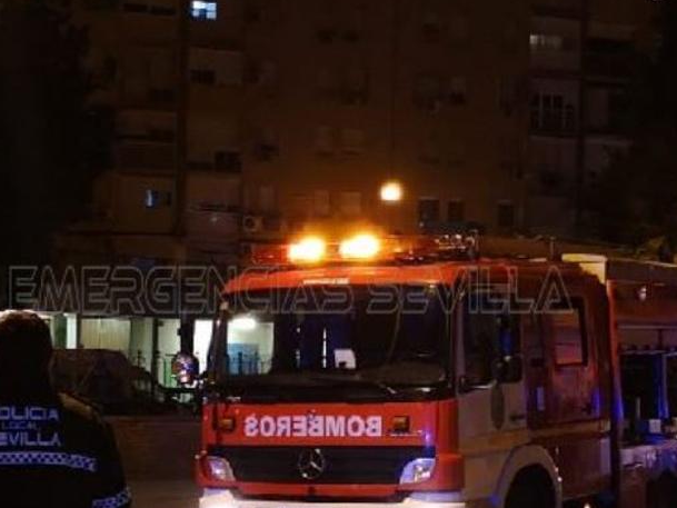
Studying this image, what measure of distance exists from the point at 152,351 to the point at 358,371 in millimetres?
29663

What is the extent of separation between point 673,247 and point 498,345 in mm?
29493

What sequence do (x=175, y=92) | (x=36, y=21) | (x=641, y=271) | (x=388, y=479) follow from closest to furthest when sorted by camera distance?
(x=388, y=479)
(x=641, y=271)
(x=36, y=21)
(x=175, y=92)

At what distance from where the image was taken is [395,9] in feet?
189

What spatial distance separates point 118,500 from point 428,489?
7.59 meters

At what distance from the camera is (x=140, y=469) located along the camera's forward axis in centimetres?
2375

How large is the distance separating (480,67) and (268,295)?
1831 inches

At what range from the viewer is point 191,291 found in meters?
38.0

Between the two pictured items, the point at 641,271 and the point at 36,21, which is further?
the point at 36,21

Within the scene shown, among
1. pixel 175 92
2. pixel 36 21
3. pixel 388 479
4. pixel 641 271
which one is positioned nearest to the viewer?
pixel 388 479

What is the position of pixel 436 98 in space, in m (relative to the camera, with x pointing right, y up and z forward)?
(3.41, 5.43, 58.56)

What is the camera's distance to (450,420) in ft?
41.6

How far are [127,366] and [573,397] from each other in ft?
64.5

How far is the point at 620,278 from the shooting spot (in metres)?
15.7

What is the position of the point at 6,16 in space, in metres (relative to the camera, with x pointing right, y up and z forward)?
(-7.96, 5.69, 40.26)

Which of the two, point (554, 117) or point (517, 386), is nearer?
point (517, 386)

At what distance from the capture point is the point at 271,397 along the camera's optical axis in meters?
13.2

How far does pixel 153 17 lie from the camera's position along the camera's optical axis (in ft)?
180

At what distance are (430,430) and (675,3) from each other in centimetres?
3704

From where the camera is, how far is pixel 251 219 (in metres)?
55.7

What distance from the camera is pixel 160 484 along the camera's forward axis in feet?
75.3

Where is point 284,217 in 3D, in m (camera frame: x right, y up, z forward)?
(-1.84, 1.24, 56.67)

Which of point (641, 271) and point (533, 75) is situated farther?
point (533, 75)
